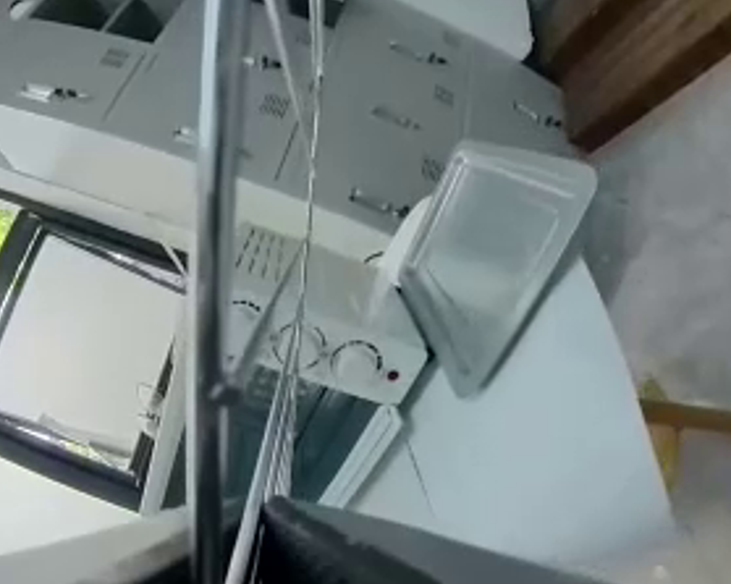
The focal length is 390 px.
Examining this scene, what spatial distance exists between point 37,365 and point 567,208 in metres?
1.733

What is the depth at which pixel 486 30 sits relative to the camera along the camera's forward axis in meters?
1.275

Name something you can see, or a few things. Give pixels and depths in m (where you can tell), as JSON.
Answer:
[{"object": "tray", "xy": [491, 260], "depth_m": 0.426}, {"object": "rack", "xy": [242, 40]}]

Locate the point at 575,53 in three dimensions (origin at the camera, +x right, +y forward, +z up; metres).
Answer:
(0.798, 1.316, 0.853)

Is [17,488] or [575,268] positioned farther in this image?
[17,488]

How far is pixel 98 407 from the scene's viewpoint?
4.329ft

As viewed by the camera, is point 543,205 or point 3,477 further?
point 3,477

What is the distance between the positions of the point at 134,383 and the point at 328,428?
1.156 m

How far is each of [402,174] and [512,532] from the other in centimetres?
87.7

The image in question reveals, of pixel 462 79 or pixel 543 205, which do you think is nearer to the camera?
pixel 543 205

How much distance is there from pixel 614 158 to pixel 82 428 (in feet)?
7.241

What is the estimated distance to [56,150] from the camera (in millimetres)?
835

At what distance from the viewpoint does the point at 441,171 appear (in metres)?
1.058

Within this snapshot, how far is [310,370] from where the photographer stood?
404 mm

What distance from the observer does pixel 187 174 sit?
866 mm

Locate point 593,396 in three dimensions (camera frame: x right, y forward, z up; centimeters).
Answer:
(16.1, 26.6, -7.0)

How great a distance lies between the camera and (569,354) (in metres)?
0.296

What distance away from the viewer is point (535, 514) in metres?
0.262
